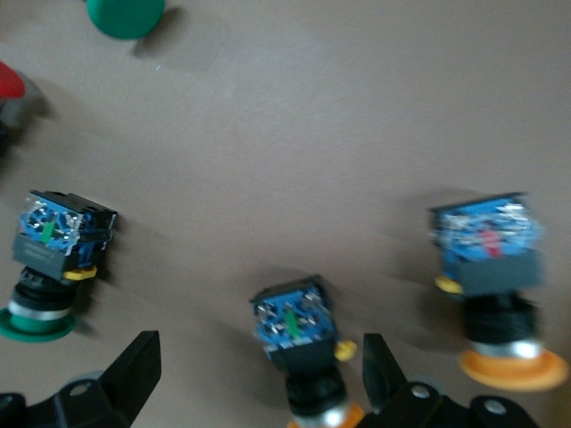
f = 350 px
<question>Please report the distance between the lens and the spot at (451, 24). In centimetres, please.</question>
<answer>16.6 cm.</answer>
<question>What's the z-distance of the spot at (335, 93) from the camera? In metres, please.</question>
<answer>0.178 m.</answer>
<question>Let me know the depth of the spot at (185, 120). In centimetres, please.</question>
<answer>19.2 cm.</answer>
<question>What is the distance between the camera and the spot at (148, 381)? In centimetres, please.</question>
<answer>13.8 cm.</answer>
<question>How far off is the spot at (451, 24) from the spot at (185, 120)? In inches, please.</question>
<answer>5.7 in.</answer>
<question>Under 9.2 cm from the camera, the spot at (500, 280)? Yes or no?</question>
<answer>No.</answer>
